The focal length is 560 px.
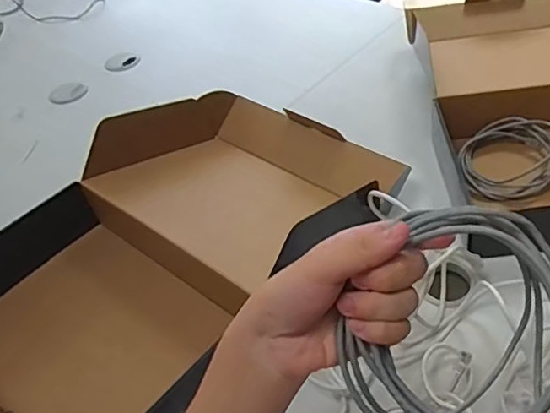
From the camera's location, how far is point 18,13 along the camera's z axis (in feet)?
4.522

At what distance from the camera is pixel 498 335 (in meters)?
0.570

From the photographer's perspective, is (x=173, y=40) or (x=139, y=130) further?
(x=173, y=40)

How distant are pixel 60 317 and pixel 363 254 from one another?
586mm

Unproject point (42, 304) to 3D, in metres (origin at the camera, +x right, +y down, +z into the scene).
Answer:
(-0.299, 0.127, 0.777)

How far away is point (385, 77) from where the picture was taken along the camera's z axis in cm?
92.9

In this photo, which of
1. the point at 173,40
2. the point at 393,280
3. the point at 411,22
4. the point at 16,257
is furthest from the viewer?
the point at 173,40

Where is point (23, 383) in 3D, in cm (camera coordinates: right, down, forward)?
(-31.9, 22.7, 76.9)

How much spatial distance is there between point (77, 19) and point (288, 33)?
478 mm

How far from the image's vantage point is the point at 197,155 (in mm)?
851

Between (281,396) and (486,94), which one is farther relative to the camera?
(486,94)

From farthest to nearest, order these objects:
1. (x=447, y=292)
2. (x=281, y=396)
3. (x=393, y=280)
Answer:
(x=447, y=292) → (x=281, y=396) → (x=393, y=280)

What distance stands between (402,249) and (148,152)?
0.572 meters

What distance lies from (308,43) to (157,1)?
35.9 cm

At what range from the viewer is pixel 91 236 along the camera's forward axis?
31.51 inches

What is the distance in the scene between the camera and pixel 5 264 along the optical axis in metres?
0.738

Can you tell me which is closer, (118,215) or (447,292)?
(447,292)

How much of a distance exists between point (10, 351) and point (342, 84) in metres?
0.622

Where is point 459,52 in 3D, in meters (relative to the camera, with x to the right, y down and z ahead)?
(0.293, -0.244, 0.846)

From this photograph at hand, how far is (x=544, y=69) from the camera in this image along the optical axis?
774 mm

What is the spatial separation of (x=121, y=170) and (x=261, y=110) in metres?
0.225

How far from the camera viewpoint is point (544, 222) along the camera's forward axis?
65.5 centimetres

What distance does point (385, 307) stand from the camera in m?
0.323
